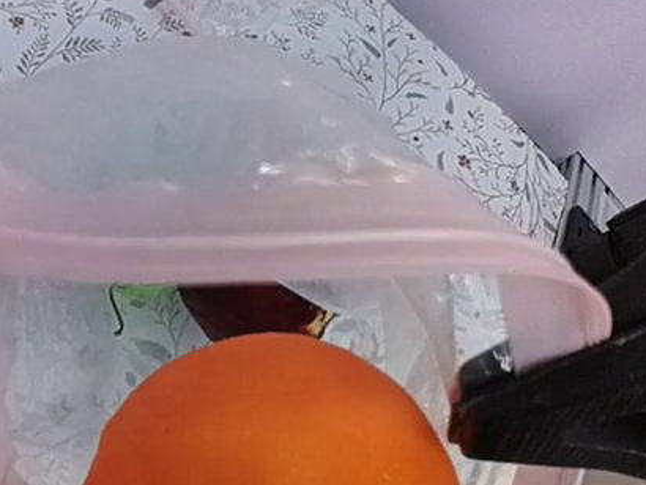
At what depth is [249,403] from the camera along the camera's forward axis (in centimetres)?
7.6

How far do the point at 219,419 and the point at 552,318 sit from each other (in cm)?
4.8

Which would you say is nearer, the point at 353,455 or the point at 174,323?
the point at 353,455

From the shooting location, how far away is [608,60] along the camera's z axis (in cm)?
58.6

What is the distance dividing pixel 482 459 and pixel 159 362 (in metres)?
0.271

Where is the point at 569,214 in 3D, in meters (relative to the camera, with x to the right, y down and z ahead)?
(0.305, -0.035, 0.618)

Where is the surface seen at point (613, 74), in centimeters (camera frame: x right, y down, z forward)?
(37.2, -21.1, 59.6)

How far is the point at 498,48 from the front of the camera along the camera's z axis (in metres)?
0.647

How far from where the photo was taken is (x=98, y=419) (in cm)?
28.1

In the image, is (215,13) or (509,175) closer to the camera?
(215,13)

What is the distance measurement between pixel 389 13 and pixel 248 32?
22.2 cm

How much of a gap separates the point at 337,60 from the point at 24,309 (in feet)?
1.246

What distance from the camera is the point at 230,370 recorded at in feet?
0.270

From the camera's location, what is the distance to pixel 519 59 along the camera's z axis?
0.643 metres

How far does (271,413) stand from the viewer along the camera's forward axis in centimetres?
7.5

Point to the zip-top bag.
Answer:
(213, 150)

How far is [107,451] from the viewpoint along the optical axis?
0.075 metres

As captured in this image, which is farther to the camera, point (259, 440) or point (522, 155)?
point (522, 155)
